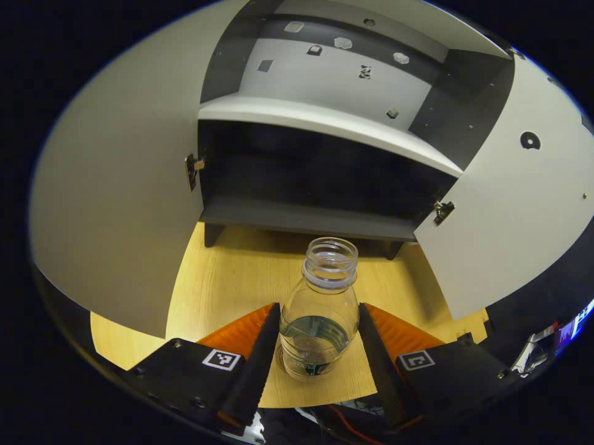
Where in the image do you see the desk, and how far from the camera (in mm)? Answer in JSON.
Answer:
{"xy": [246, 279], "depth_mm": 377}

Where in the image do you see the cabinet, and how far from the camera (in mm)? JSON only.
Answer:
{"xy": [308, 217], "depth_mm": 357}

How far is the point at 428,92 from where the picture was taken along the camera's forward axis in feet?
1.148

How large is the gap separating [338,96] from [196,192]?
0.417 meters

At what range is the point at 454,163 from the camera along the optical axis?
0.295 meters

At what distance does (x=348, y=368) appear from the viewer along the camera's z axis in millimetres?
256

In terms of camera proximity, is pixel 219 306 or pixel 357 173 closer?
pixel 219 306

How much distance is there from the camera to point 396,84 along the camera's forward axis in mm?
351

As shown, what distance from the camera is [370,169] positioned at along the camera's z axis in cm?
54.4

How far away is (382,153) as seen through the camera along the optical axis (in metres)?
0.504

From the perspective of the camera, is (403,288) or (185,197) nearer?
(185,197)

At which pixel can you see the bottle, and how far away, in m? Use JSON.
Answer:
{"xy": [320, 312], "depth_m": 0.110}

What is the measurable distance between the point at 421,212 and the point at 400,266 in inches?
7.33

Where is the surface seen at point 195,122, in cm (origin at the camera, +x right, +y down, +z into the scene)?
(-12.8, -13.8, 19.0)

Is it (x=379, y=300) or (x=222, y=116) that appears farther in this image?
(x=379, y=300)

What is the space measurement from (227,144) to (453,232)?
56.4cm

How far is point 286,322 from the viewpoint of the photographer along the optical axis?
0.399 feet

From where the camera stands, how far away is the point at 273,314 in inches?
5.00

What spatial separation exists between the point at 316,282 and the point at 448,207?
331mm

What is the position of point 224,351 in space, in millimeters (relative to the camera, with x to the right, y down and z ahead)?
(-39, 72, 75)
